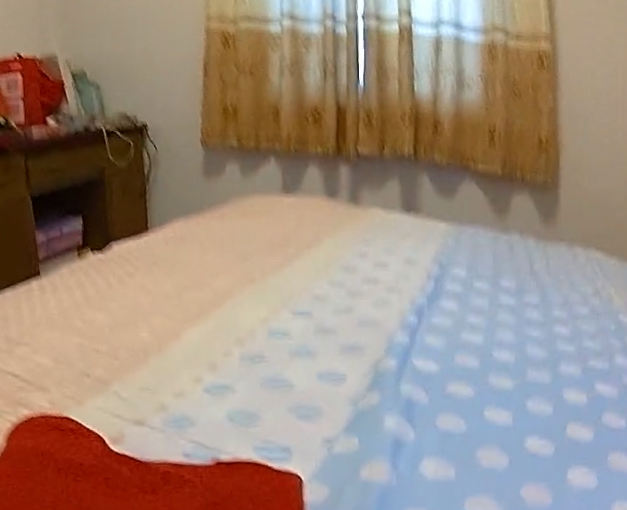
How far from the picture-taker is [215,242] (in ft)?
3.231

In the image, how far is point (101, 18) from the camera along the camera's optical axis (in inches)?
96.83

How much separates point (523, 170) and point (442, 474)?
1945mm

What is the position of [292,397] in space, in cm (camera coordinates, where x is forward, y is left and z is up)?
(47.8, 1.8, -12.6)

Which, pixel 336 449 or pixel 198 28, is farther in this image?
pixel 198 28

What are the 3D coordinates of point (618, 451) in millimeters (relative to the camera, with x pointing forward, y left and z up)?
(429, -293, -151)

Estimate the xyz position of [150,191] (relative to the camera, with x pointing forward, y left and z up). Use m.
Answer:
(2.608, 0.774, 0.331)

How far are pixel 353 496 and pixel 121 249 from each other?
70.6 centimetres

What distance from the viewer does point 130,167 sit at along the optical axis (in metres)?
2.403

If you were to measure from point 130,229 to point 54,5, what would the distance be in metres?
1.356

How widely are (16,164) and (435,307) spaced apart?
1577 mm

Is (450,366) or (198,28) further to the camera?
(198,28)

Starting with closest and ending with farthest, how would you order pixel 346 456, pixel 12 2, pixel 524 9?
pixel 346 456, pixel 524 9, pixel 12 2

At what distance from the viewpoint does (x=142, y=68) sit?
8.116 feet

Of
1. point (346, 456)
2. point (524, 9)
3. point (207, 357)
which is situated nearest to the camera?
point (346, 456)

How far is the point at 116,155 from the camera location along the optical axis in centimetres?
229.6

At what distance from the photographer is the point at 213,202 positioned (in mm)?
2540

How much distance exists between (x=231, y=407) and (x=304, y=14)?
2103 millimetres

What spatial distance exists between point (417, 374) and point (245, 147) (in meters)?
1.980

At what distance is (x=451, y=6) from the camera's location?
2.044 m

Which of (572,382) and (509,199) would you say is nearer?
(572,382)

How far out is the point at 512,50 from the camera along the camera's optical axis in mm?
2006

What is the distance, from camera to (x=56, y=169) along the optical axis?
1956 mm
